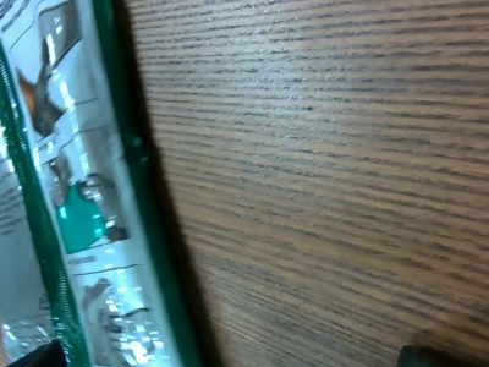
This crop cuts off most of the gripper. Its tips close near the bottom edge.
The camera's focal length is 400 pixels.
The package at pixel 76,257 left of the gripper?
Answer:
Yes
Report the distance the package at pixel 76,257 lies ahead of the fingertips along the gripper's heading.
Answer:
60 millimeters
